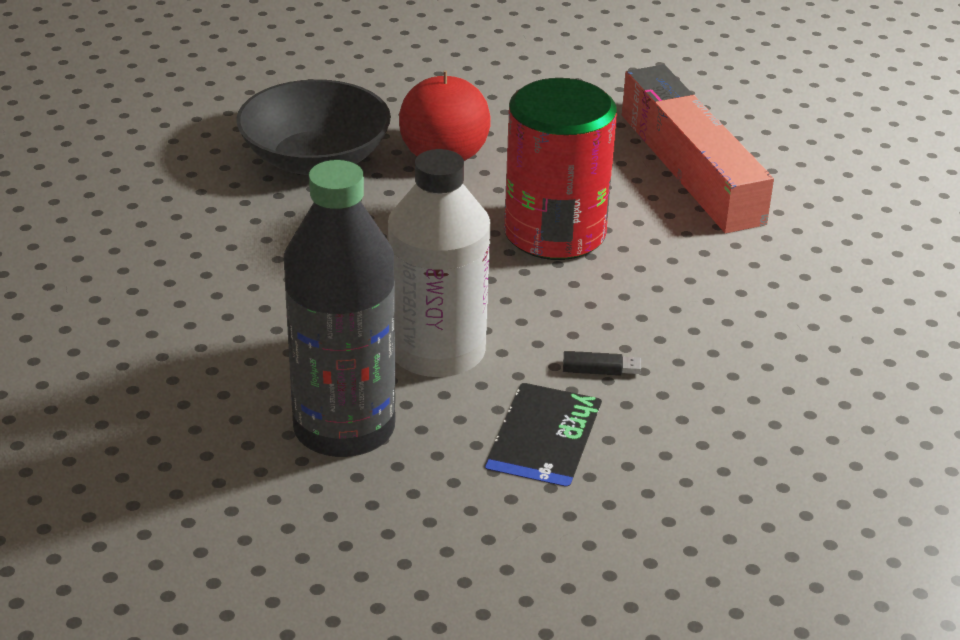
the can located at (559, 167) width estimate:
0.072 m.
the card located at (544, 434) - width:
0.054 m.
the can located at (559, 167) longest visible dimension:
0.127 m.
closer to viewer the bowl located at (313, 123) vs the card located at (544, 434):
The card.
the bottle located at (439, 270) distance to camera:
1.038 m.
